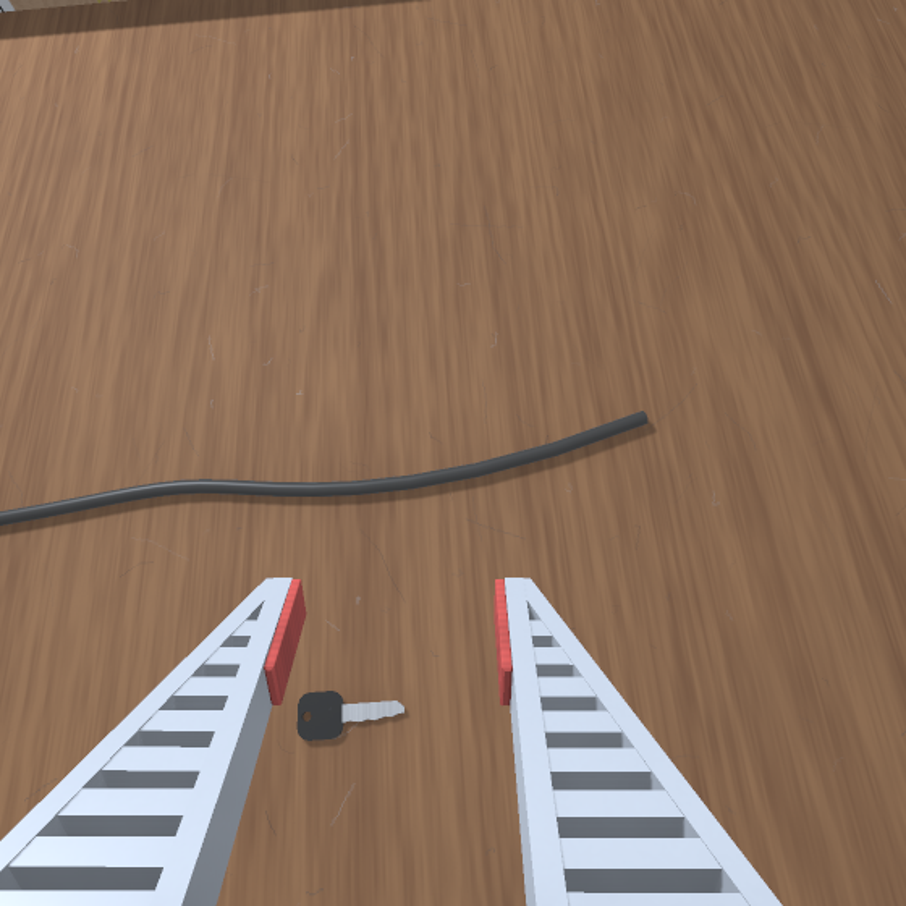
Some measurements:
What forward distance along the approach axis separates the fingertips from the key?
approx. 9.5 centimeters
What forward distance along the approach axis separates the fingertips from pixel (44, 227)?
approx. 31.3 centimeters
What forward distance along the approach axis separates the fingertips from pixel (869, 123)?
approx. 34.8 centimeters
